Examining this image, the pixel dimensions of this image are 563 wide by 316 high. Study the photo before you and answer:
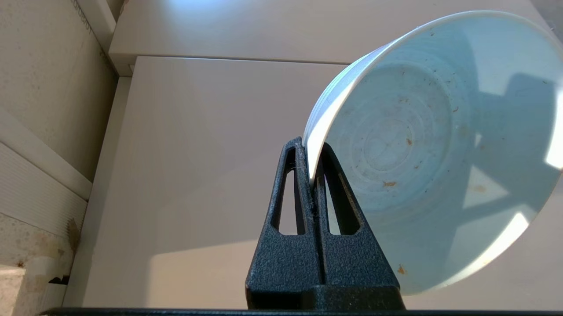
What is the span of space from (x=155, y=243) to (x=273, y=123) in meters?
0.176

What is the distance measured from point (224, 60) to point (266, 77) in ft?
0.193

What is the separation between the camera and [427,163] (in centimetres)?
18.4

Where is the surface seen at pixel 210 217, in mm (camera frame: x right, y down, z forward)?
(-68, 53, 274)

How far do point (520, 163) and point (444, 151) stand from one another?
40 mm

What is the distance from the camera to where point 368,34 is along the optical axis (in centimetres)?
43.3

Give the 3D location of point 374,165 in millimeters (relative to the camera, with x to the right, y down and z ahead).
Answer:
(59, 2, 179)

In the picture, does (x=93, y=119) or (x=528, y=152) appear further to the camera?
(x=93, y=119)

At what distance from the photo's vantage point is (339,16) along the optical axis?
444mm

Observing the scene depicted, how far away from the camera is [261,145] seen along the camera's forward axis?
31.7cm

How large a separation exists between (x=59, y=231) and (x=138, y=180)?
0.075m

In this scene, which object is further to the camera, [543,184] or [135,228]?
[135,228]

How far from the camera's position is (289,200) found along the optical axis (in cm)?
29.3

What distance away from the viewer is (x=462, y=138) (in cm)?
17.6

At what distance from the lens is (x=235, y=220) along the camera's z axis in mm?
276

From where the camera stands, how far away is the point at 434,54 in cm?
14.3

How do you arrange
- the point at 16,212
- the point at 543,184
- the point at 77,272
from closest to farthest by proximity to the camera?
the point at 543,184 → the point at 16,212 → the point at 77,272

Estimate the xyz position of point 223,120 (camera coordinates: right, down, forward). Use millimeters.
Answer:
(-66, -48, 325)

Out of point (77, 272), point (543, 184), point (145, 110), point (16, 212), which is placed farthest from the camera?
point (145, 110)

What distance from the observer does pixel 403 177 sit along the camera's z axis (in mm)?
185

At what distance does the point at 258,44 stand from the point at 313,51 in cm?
7.7

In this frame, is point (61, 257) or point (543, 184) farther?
point (61, 257)

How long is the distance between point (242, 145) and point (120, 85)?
0.598ft
